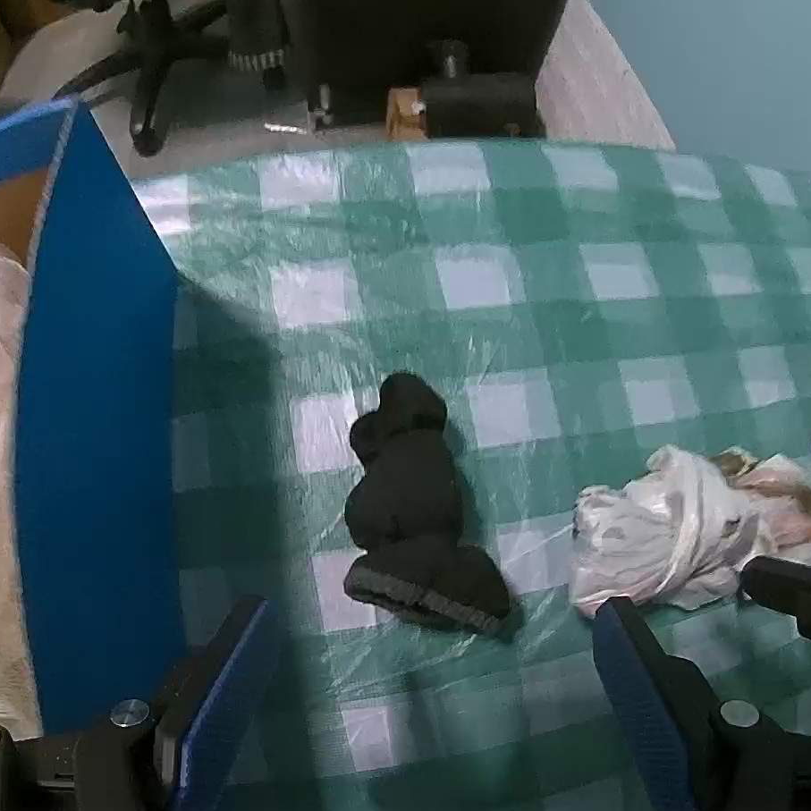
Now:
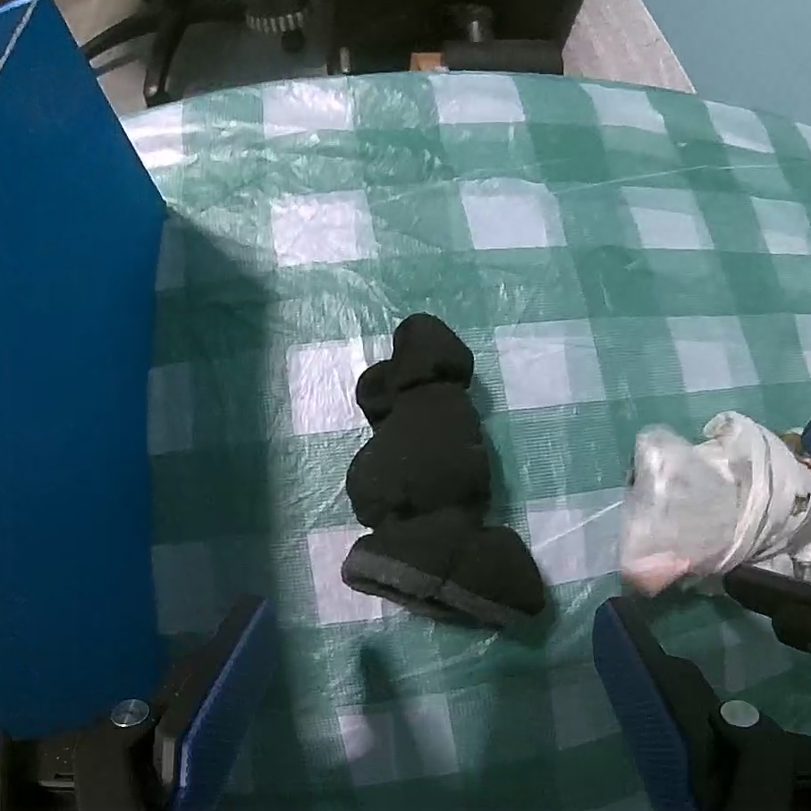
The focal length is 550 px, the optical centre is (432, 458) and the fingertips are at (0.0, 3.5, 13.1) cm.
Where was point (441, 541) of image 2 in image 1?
[424, 559]
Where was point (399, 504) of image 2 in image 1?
[390, 531]
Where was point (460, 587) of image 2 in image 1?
[439, 595]
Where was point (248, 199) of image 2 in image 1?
[250, 267]
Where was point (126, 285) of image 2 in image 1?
[149, 347]
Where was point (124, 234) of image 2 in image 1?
[147, 303]
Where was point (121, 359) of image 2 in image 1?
[146, 411]
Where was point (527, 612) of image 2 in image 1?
[496, 616]
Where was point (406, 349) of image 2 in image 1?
[390, 402]
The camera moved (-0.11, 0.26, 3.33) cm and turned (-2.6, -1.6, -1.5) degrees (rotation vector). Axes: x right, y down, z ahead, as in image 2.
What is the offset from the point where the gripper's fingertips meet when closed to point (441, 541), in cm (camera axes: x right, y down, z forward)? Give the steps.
Same point in image 1: (424, 559)
Lens distortion: small
With the camera's turn undone = (424, 559) rotated by (2.6, 1.6, 1.5) degrees = (437, 533)
Shift in y = 533 - 541 = -8 px, too small to triangulate
Depth by eye ≈ 12.5 cm
Right of the camera = (x - centre x) · depth / focal length = (441 - 432) · 12.5 / 550 = 0.2 cm
Down from the camera = (y - centre y) · depth / focal length = (541 - 458) · 12.5 / 550 = 1.9 cm
Offset = (right, down, depth) - fingertips = (0.2, 1.9, 12.5) - (0.0, 3.5, 13.1) = (0.2, -1.6, -0.6) cm
Is that point where the fingertips would close? maybe
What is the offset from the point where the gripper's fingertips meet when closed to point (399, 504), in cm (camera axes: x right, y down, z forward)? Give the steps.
Same point in image 1: (390, 531)
Lens distortion: small
With the camera's turn undone = (390, 531) rotated by (2.6, 1.6, 1.5) degrees = (404, 505)
Shift in x = 404 - 399 = 5 px, too small to triangulate
Depth by eye ≈ 13.3 cm
Right of the camera = (x - centre x) · depth / focal length = (399 - 432) · 13.3 / 550 = -0.8 cm
Down from the camera = (y - centre y) · depth / focal length = (504 - 458) · 13.3 / 550 = 1.1 cm
Offset = (right, down, depth) - fingertips = (-0.8, 1.1, 13.3) - (0.0, 3.5, 13.1) = (-0.8, -2.4, 0.2) cm
Is that point where the fingertips would close? no
